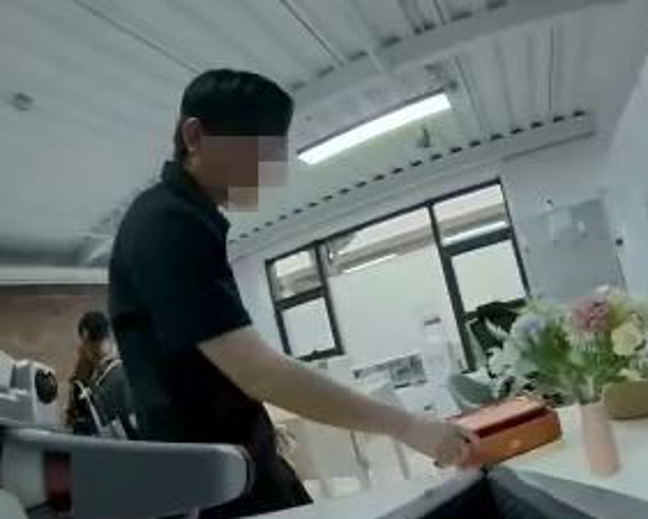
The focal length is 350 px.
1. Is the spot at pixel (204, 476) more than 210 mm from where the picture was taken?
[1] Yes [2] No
[2] No
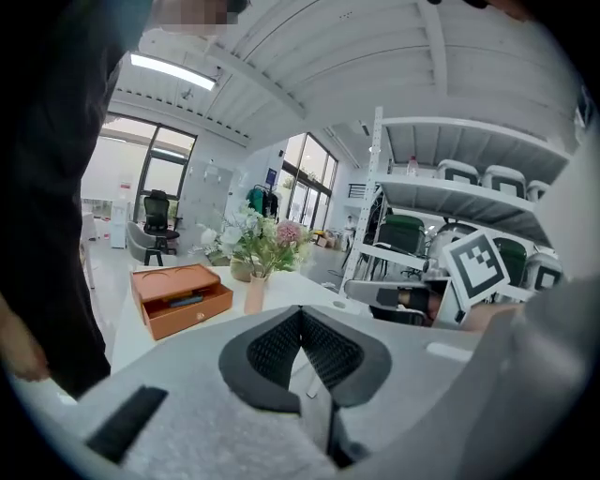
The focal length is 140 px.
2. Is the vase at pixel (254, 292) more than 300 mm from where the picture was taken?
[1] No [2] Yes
[2] Yes
